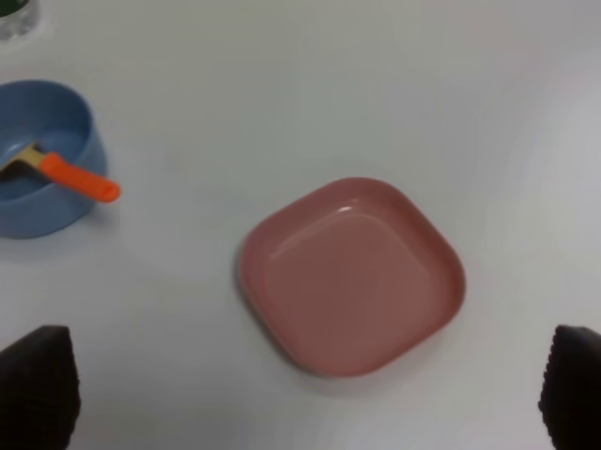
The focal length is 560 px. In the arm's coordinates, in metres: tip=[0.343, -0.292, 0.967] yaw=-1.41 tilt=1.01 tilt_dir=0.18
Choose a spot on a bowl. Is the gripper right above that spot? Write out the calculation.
Bowl: at (38, 212)
Where the gripper would land: below the picture
Gap right in the picture ≈ -0.190 m
Gap up in the picture ≈ 0.193 m
Picture right, in the arm's axes = (cos(yaw), sin(yaw)) = (cos(-1.41), sin(-1.41)) = (0.160, -0.987)
Picture up, in the arm's axes = (-sin(yaw), cos(yaw)) = (0.987, 0.160)
Move = gap right × picture right + gap up × picture up = -0.190 × (0.160, -0.987) + 0.193 × (0.987, 0.160) = (0.160, 0.218) m
New position = tip + move = (0.343, -0.292) + (0.160, 0.218) = (0.503, -0.074) m
Length of the move = √(0.160² + 0.218²) = 0.270 m
Lined up (within 0.02 m)? 0.270 ≥ 0.02, so no
